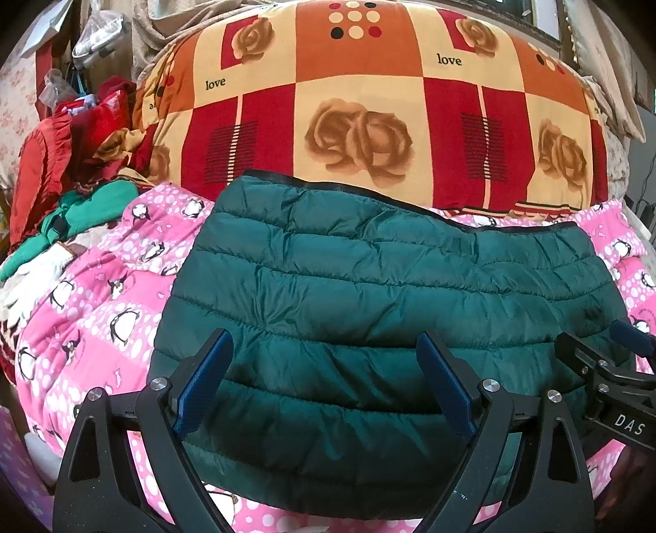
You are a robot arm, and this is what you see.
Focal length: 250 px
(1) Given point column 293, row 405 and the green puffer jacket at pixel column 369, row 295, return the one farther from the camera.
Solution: the green puffer jacket at pixel column 369, row 295
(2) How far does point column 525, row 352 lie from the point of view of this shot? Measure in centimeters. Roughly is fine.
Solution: Its depth is about 12 centimeters.
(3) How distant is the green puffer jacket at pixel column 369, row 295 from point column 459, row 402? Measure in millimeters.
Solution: Looks like 92 millimeters.
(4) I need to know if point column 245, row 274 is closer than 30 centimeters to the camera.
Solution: Yes.
